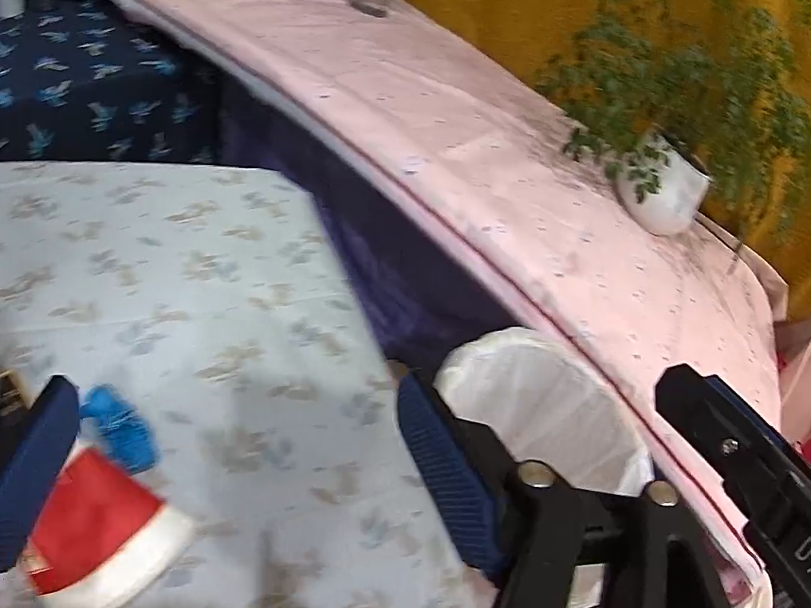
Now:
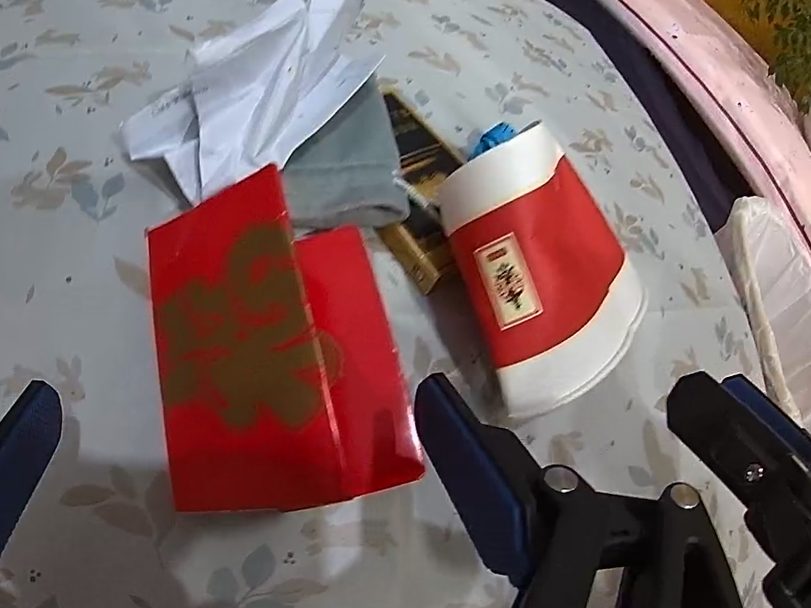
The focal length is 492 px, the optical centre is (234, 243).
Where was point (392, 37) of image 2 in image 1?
[42, 296]
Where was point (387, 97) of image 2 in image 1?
[2, 380]
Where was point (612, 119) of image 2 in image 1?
[277, 319]
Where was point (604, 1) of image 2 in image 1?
[335, 149]
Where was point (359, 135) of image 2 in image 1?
out of view
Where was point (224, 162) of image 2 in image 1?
out of view
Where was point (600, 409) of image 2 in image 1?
out of view
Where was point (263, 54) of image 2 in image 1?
out of view
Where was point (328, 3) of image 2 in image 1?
out of view
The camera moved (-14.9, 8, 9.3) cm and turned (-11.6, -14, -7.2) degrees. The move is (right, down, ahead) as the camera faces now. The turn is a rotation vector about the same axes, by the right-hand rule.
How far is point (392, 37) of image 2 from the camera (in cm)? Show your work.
Match in image 1: (42, 296)
Lens distortion: too large to triangulate
Depth by eye ≈ 27.0 cm
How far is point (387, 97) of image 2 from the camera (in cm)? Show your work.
Match in image 1: (2, 380)
Lens distortion: too large to triangulate
Depth by eye ≈ 21.8 cm
